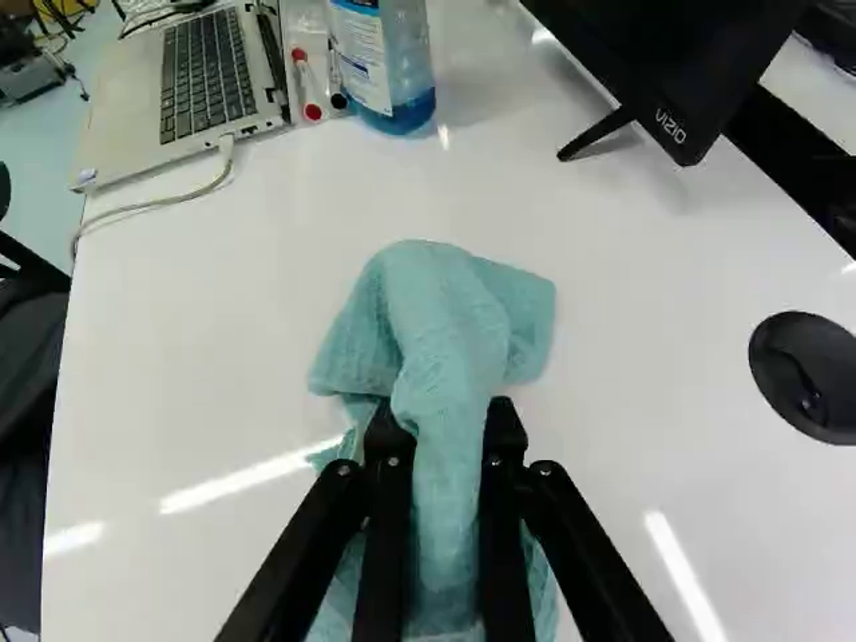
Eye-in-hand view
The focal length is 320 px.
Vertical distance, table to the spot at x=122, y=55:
16 mm
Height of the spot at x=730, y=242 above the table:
0 mm
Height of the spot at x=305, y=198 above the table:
0 mm
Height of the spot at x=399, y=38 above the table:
76 mm
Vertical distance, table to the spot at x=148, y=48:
15 mm
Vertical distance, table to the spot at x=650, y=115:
51 mm
